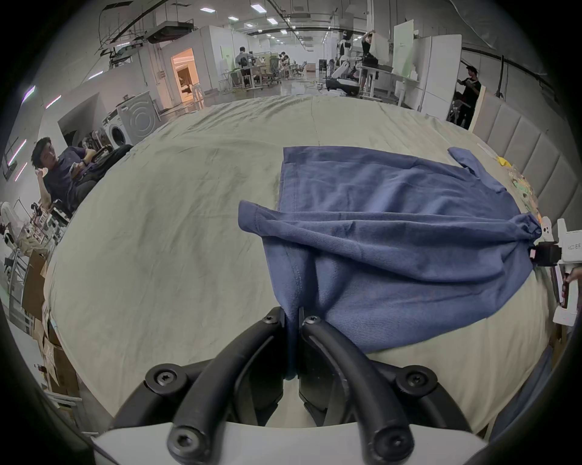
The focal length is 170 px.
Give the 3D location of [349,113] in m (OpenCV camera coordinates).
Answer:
(0.183, -0.377, 0.441)

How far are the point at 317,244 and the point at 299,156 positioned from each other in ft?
0.600

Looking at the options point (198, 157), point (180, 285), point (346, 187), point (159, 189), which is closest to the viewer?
point (180, 285)

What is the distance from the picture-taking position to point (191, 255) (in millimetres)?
174

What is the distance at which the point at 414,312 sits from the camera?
11.3 cm

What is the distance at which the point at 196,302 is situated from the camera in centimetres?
14.3

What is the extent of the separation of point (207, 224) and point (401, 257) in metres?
0.215

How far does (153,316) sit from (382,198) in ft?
0.981

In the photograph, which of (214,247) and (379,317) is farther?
(214,247)

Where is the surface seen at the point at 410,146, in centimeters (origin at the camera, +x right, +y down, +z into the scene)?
(28.6, -20.8, 31.5)

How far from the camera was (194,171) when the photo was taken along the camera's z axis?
0.909 ft

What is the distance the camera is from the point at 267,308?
14.0cm

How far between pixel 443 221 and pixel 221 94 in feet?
21.012

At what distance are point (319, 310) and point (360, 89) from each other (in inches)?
175.16

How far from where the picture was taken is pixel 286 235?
0.483 feet

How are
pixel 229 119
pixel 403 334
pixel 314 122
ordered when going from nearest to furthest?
pixel 403 334
pixel 314 122
pixel 229 119

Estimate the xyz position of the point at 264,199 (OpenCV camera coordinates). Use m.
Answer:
(-0.034, -0.043, 0.217)

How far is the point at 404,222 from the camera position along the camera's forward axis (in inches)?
5.75

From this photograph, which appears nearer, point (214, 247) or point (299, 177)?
point (214, 247)

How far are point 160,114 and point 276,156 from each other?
293.09 inches

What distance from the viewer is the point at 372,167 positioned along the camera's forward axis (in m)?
0.246

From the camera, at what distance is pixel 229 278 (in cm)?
15.7

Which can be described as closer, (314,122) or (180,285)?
(180,285)
